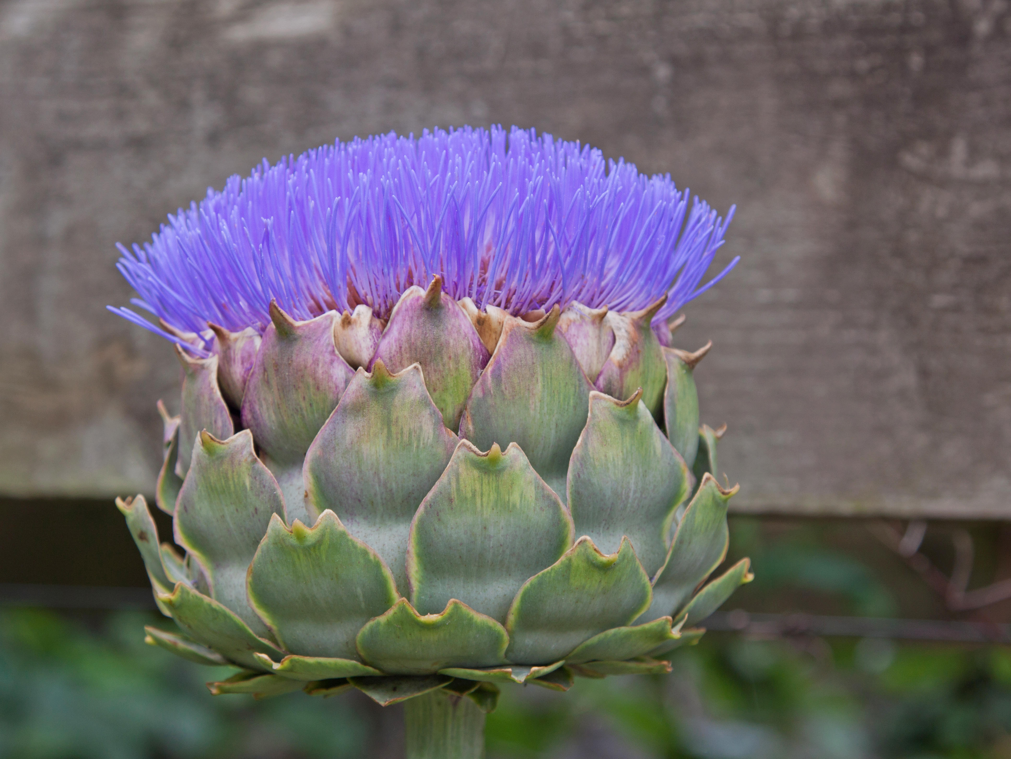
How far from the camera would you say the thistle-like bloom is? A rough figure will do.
approximately 20 centimetres
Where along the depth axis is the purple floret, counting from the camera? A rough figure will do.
approximately 21 centimetres
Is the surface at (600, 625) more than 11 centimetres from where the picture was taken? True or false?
true
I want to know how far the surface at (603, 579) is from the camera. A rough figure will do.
approximately 20 centimetres
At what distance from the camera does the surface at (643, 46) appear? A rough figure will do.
approximately 29 centimetres
